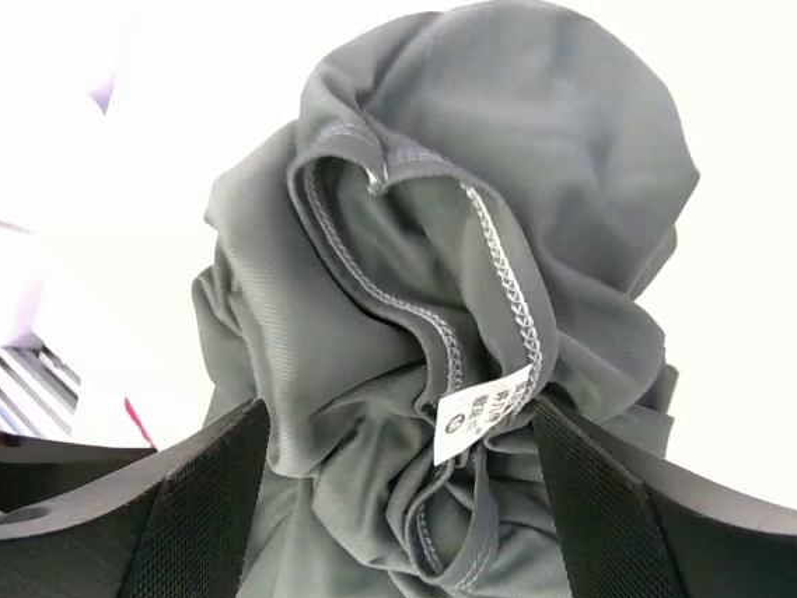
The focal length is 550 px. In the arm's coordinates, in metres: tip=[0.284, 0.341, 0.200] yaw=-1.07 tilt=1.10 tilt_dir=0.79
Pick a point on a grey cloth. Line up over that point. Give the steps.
Grey cloth: at (460, 216)
Where the gripper would land: (564, 419)
Gap right in the picture: about 0.014 m, after correcting for the viewing angle (in raw pixels, the point is left of the landing spot)
Gap up in the picture: about 0.057 m
Picture right, in the arm's axes = (cos(yaw), sin(yaw)) = (cos(-1.07), sin(-1.07)) = (0.480, -0.877)
Picture up, in the arm's axes = (-sin(yaw), cos(yaw)) = (0.877, 0.480)
Move = gap right * picture right + gap up * picture up = 0.014 * (0.480, -0.877) + 0.057 * (0.877, 0.480) = (0.057, 0.015) m
New position = tip + move = (0.284, 0.341) + (0.057, 0.015) = (0.341, 0.356) m
Distance to move = sqrt(0.057^2 + 0.015^2) = 0.059 m
Lined up already (within 0.02 m)? 0.059 >= 0.02, so no
